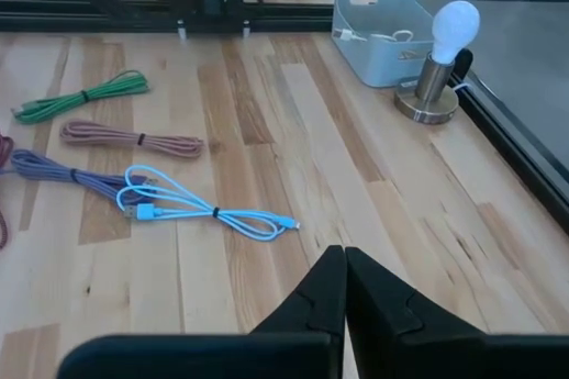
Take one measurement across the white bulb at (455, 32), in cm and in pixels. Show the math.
Actual size ≈ 5.3 cm
Edges: (433, 32), (476, 32)
Apparent size = 476 - 433 = 43 px
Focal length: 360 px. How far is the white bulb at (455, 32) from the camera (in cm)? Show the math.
Distance = focal length · actual size / apparent size = 360 · 5.3 / 43 = 44.4 cm
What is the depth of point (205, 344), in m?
0.035
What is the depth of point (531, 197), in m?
0.469
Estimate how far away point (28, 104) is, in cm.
42.4
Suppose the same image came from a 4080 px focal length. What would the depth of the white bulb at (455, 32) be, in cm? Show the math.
Distance = focal length · actual size / apparent size = 4080 · 5.3 / 43 = 502.9 cm
